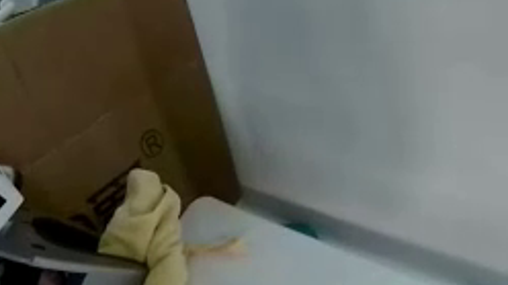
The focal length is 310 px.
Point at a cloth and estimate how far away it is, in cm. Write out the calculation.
Position in the image: (142, 230)
Edges: (105, 233), (179, 233)
Apparent size = 179 - 105 = 74 px
Real size ≈ 5.9 cm
Distance from the camera = focal length × real size / apparent size = 310 × 5.9 / 74 = 24.7 cm
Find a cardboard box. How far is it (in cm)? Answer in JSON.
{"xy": [89, 89], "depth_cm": 29.8}
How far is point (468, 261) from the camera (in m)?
0.188
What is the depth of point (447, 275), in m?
0.206
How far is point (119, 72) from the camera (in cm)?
31.9
